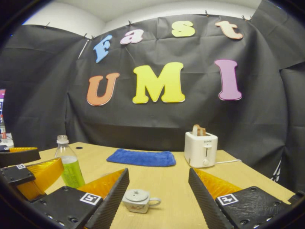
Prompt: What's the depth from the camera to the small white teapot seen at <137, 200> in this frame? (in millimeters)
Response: I'd estimate 188 millimeters.

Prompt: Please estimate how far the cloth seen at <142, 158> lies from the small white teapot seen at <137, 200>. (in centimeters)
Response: Somewhere around 40.5 centimeters.

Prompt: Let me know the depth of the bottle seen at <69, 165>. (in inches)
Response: The camera is 7.9 inches from the bottle seen at <69, 165>.

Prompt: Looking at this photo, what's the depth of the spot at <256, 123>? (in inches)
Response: Maybe 21.0 inches.

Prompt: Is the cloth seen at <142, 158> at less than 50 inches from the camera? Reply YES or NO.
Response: YES.

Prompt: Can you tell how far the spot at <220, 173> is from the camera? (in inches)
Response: Maybe 15.2 inches.

